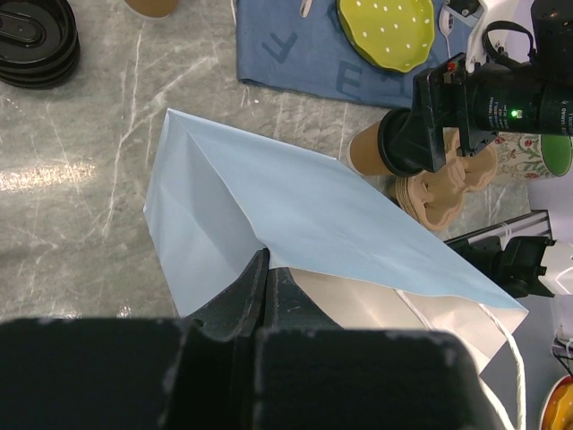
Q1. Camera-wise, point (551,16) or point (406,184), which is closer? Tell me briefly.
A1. Point (551,16).

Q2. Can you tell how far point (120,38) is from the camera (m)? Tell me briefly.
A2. Looks like 0.386 m.

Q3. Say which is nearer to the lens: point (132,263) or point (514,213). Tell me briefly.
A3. The nearer one is point (132,263).

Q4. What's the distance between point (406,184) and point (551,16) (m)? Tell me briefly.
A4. It's about 0.283 m.

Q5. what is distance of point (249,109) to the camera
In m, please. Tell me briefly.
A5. Around 0.453 m.

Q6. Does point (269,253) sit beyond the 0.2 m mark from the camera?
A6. no

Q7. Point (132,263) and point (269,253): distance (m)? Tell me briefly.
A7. That's roughly 0.299 m.

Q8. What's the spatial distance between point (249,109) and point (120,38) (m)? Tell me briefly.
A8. Roughly 0.164 m in a straight line.

